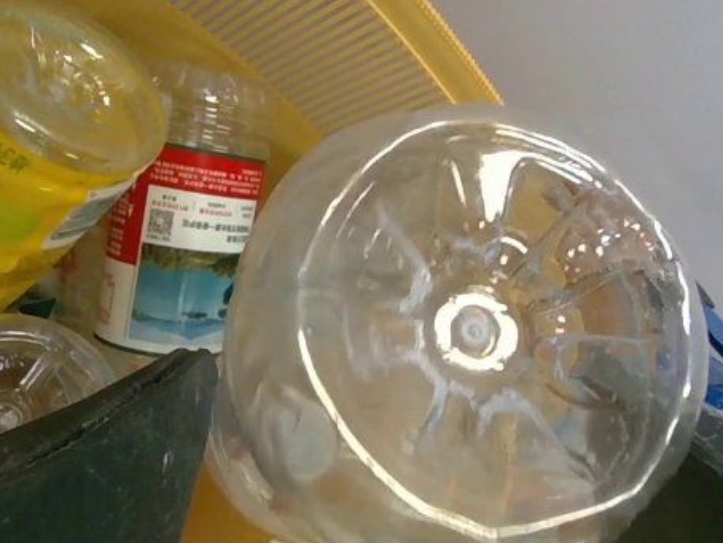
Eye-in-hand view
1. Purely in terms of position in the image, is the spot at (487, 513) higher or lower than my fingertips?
lower
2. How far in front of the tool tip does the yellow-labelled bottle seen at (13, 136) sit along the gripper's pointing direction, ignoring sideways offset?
6.4cm
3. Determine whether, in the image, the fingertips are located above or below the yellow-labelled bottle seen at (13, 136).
below
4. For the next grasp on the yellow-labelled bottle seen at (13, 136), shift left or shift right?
left
